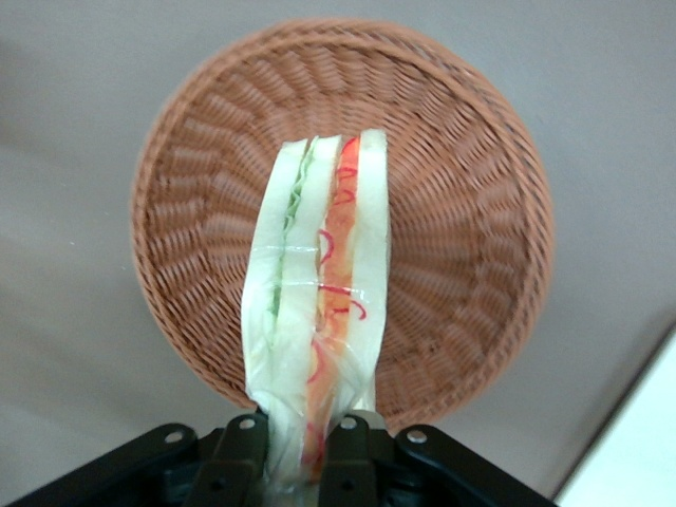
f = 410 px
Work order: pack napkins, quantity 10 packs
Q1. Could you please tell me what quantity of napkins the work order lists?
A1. The work order lists 10 packs of napkins.

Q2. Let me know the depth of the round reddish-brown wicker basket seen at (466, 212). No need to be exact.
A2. 30 cm

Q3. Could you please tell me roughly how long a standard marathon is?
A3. A standard marathon is about 42.2 kilometres long.

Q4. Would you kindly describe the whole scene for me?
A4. A round, reddish-brown wicker basket sits on a plain grey surface, seen from above. Over it, a black gripper holds a wrapped sandwich with pale bread, a green frilly layer and an orange filling with red squiggles. A pale, bright area is visible in the lower right corner.

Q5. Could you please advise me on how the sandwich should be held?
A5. Gently, without squeezing it.

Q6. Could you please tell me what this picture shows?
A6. A black gripper is holding a plastic-wrapped sandwich above a round woven basket on a grey surface.

